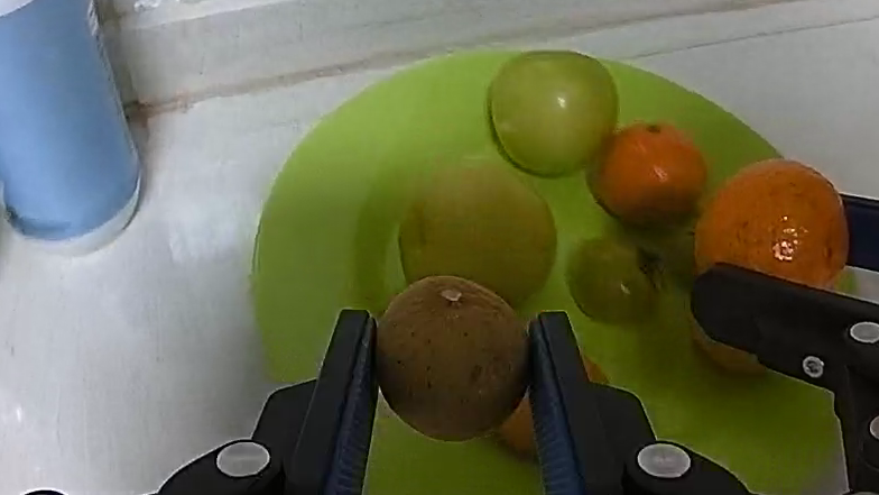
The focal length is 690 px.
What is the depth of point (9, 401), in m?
0.190
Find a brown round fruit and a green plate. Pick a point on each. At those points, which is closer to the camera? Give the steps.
Brown round fruit: pixel (450, 338), depth: about 10.3 cm
Green plate: pixel (325, 247), depth: about 23.1 cm
Depths: 10.3 < 23.1
Closer to the camera: brown round fruit
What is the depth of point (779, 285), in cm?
13.1
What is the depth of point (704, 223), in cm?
15.7
